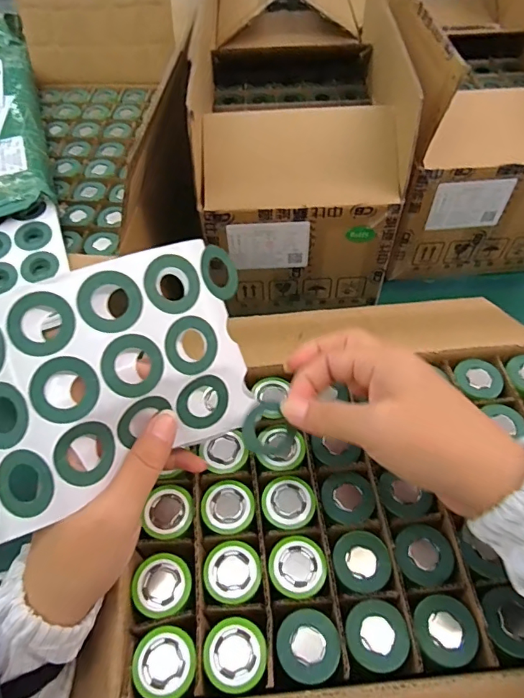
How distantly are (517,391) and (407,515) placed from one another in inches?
4.76

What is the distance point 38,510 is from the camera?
22.3 centimetres

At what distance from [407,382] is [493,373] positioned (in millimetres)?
145

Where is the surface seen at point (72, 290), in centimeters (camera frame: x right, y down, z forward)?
(-9.5, -2.9, 23.7)

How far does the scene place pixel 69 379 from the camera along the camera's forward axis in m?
0.231

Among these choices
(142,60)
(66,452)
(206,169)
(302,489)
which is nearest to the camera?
(66,452)

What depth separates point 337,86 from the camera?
575 millimetres

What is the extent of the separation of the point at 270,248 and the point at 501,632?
0.359 m

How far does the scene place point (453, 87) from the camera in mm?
408

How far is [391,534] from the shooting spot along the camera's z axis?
11.02 inches

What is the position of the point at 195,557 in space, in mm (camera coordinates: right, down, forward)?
(-38, 118, 271)

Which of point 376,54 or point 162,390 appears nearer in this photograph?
point 162,390

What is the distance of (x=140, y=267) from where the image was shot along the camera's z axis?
0.248 m

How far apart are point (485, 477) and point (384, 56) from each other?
46.9 centimetres

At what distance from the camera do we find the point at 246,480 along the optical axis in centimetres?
29.9

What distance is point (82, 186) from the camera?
19.00 inches

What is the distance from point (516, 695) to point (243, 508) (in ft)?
0.524

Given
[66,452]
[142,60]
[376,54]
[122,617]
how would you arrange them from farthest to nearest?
[142,60], [376,54], [122,617], [66,452]

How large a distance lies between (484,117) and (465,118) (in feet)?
0.064

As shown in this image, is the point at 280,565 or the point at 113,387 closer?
the point at 113,387

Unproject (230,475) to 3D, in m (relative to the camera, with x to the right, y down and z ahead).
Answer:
(-0.020, 0.080, 0.303)

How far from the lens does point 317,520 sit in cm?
28.7

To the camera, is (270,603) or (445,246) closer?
(270,603)
